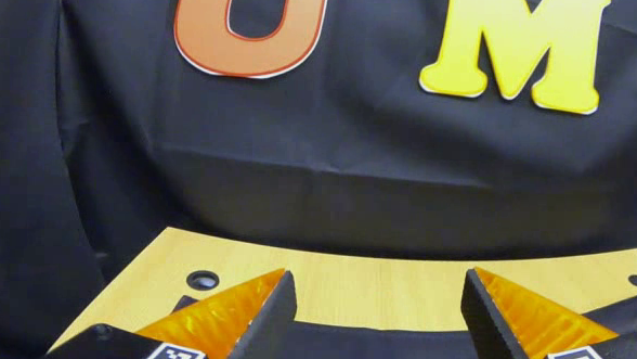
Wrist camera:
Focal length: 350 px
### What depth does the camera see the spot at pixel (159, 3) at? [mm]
497 mm

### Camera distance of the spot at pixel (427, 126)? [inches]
20.0 in

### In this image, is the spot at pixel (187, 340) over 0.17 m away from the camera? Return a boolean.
false

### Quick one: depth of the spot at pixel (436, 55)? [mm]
471 mm

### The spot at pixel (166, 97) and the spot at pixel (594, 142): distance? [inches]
30.9 in

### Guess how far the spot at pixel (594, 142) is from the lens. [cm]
48.9 cm

